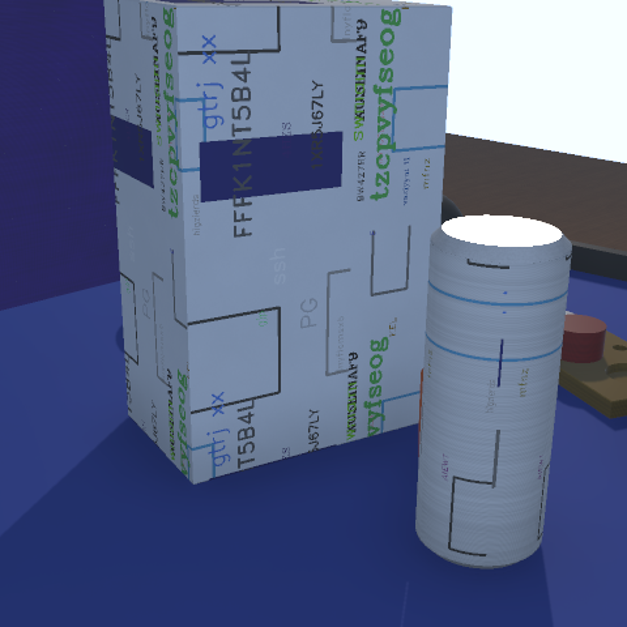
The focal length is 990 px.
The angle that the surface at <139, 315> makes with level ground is 90°.
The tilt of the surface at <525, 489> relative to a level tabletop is 90°.
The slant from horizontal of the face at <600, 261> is 90°.
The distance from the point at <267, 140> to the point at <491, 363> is 139 mm.
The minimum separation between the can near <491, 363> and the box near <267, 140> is 74 mm.
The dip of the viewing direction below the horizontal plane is 20°.
